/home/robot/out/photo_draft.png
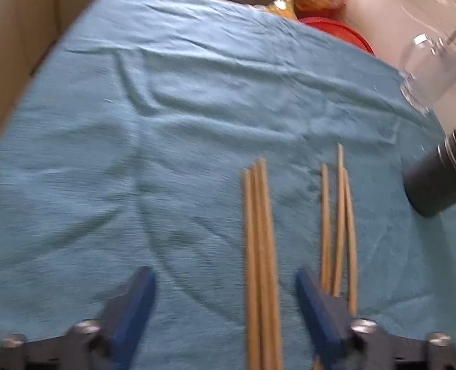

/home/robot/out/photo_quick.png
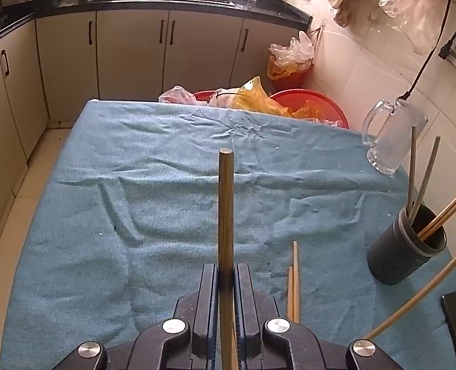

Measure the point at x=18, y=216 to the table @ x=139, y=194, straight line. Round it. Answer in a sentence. Taking depth into account, the point at x=18, y=216 and the table @ x=139, y=194 are 109 cm apart.
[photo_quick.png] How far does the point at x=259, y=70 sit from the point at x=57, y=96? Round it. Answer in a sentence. The point at x=259, y=70 lies at a distance from the point at x=57, y=96 of about 115 cm.
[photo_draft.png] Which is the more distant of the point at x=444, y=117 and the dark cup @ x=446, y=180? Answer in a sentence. Given the point at x=444, y=117 and the dark cup @ x=446, y=180, the farther one from the lens is the point at x=444, y=117.
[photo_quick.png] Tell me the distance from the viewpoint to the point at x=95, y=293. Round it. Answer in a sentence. The range from the camera to the point at x=95, y=293 is 25 cm.
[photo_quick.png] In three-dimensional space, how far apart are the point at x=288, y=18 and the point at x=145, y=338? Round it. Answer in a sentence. Taking depth into account, the point at x=288, y=18 and the point at x=145, y=338 are 149 cm apart.
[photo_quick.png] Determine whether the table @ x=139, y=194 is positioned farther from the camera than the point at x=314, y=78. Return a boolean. false
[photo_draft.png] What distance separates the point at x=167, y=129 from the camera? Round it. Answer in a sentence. Measured from the camera, the point at x=167, y=129 is 24 cm away.
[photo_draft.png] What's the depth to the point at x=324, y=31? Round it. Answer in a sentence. The point at x=324, y=31 appears at a camera distance of 81 cm.
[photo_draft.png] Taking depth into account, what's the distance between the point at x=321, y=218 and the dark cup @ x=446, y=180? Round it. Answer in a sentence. A straight line from the point at x=321, y=218 to the dark cup @ x=446, y=180 would be 17 cm long.
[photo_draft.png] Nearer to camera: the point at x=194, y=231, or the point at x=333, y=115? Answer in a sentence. From the camera's viewpoint, the closer of the point at x=194, y=231 and the point at x=333, y=115 is the point at x=194, y=231.
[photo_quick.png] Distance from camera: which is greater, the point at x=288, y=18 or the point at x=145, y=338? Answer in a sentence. Between the point at x=288, y=18 and the point at x=145, y=338, the more distant from the lens is the point at x=288, y=18.
